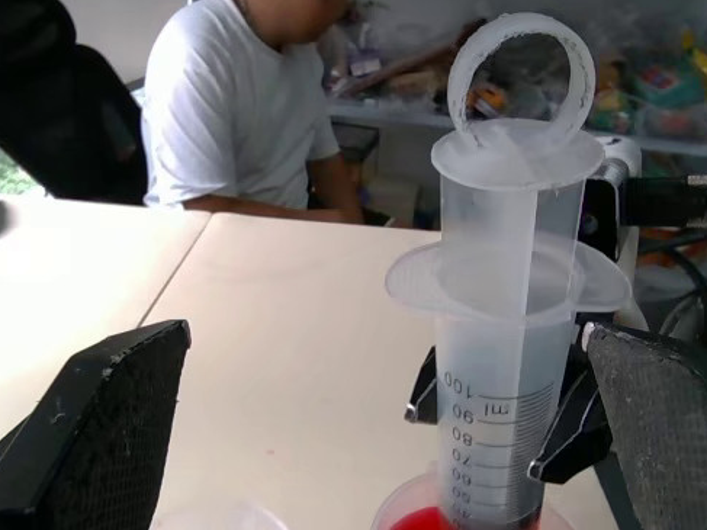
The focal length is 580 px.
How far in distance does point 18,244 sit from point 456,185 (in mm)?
613

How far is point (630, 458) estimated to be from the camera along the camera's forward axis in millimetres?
89

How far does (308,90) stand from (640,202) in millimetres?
888

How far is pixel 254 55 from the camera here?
0.937m

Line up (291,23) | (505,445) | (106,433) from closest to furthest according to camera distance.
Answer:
(106,433)
(505,445)
(291,23)

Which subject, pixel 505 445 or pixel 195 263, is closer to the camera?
pixel 505 445

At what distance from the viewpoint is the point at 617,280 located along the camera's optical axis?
13.9 centimetres

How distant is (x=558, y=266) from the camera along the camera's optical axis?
0.457ft

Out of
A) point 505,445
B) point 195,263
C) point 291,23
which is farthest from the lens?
point 291,23

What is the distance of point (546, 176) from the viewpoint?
0.428 feet

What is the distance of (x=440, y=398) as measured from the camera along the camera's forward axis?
0.173 metres

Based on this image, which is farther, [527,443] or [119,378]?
[527,443]

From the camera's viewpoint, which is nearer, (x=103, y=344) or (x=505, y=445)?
(x=103, y=344)

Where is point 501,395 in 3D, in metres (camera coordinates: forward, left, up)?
(0.156, -0.040, -0.036)

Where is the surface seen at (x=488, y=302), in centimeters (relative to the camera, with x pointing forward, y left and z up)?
(14.1, -3.3, -0.9)

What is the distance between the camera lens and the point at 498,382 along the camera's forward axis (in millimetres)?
155

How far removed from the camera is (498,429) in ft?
0.530

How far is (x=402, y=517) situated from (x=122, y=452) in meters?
0.192

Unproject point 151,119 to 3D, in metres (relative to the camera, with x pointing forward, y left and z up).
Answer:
(0.915, 0.323, 0.232)

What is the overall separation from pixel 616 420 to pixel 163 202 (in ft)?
3.043

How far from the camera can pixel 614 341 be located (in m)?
0.092

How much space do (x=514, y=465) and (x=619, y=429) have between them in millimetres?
82

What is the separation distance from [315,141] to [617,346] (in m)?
1.034
